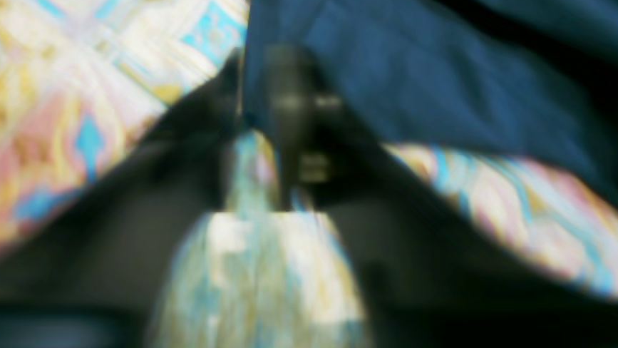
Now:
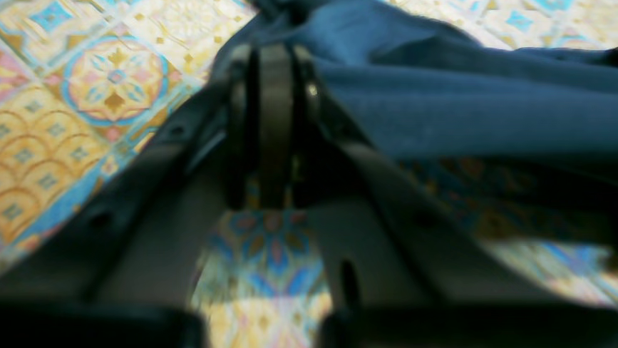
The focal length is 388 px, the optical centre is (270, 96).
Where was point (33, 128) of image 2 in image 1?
out of view
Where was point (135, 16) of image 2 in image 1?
out of view
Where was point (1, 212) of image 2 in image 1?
out of view
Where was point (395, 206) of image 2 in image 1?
on the gripper
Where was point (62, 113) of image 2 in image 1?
out of view
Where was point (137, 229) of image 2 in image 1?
on the gripper
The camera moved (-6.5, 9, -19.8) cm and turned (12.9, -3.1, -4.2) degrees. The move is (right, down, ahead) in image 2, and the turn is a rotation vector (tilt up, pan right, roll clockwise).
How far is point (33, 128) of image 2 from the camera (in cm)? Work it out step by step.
In image 1: out of view, so can't triangulate
Estimated depth: about 30.0 cm
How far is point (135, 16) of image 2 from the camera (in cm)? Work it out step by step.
In image 1: out of view, so can't triangulate
Estimated depth: about 36.2 cm
